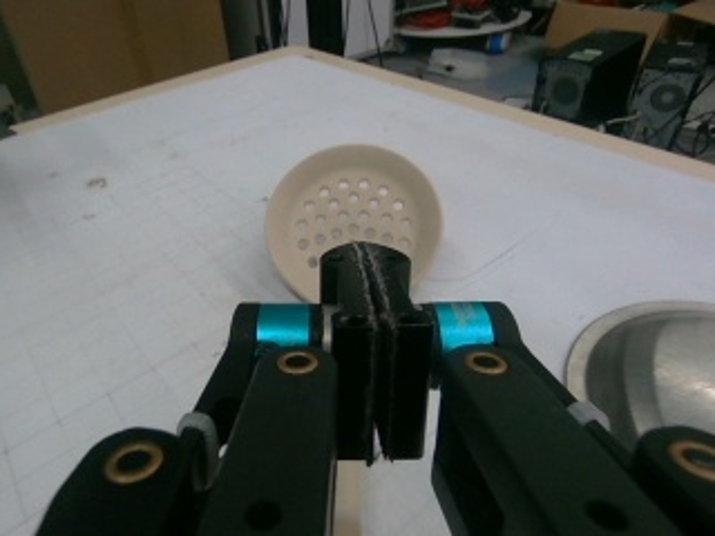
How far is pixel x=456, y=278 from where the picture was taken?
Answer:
Pixel x=456, y=278 sits about 11.4 in away.
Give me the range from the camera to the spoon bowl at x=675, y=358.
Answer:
Close to 9.1 in.
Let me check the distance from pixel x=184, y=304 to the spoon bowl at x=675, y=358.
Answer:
It's about 9.8 in.
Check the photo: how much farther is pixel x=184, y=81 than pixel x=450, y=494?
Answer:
My estimate is 21.0 in.
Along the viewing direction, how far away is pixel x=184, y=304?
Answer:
Approximately 10.8 in.
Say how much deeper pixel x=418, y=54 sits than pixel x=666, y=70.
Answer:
Looks like 46.8 in.
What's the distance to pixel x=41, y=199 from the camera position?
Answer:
I'd say 14.8 in.
